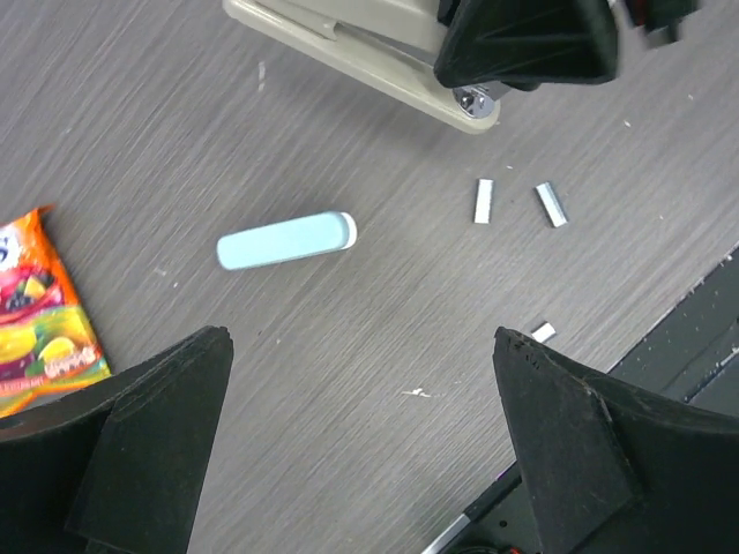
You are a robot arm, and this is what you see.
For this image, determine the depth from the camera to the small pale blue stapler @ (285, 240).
Looks like 0.333 m.
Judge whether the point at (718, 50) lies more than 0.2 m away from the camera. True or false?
True
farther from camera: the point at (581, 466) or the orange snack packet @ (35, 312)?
Looks like the orange snack packet @ (35, 312).
